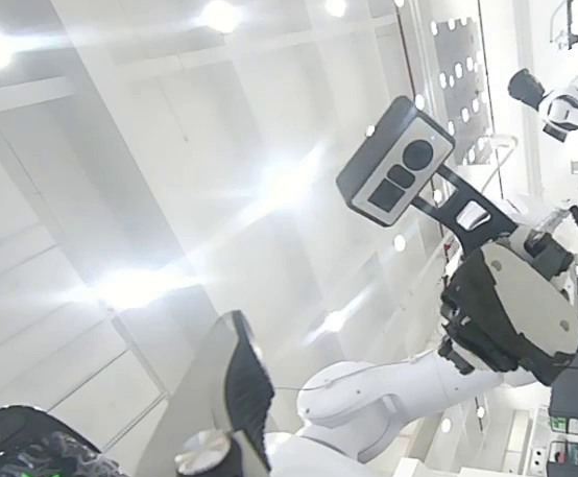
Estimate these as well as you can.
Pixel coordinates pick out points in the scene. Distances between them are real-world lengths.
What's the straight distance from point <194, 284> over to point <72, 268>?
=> 0.88 meters
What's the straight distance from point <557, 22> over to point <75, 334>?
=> 6.60 meters
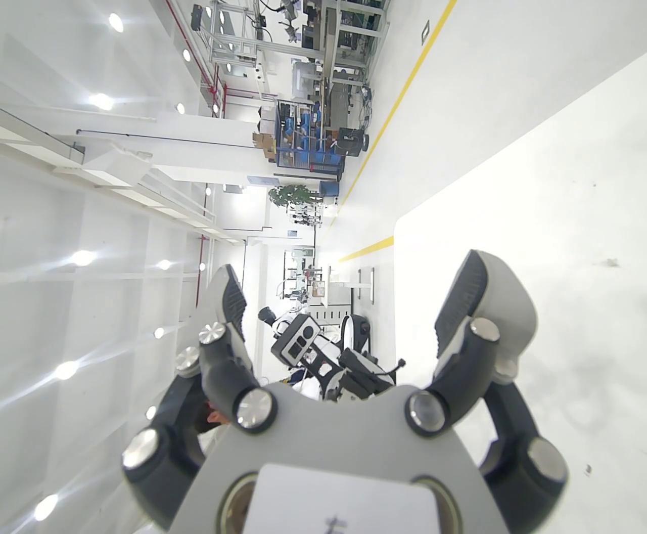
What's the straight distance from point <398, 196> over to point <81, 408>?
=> 5.93 meters
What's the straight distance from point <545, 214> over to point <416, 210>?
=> 0.33 meters
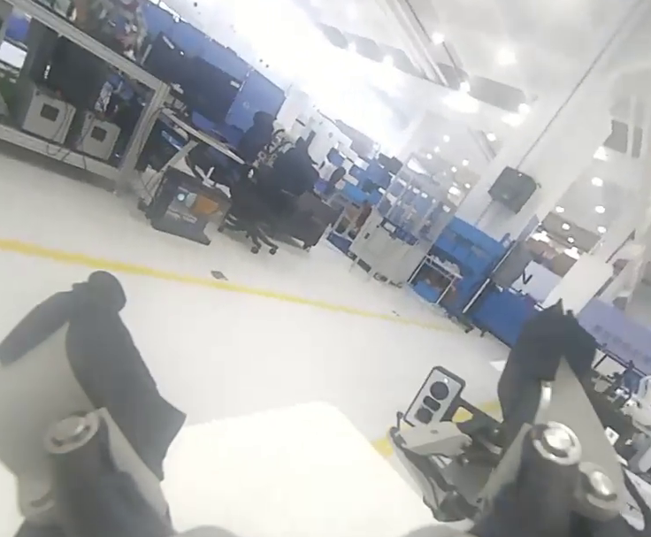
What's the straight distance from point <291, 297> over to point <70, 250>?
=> 1.63 meters
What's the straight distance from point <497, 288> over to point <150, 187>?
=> 5.19 meters
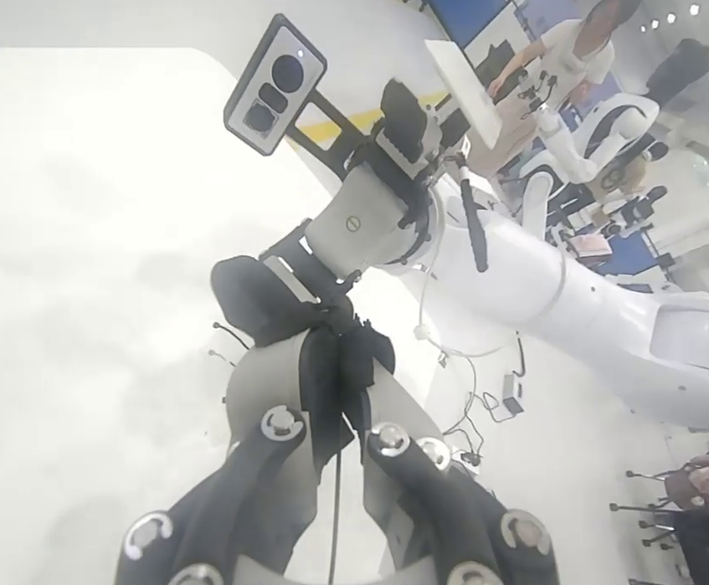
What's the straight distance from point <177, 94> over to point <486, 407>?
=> 2.09 meters
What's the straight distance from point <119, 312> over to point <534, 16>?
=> 6.96 meters
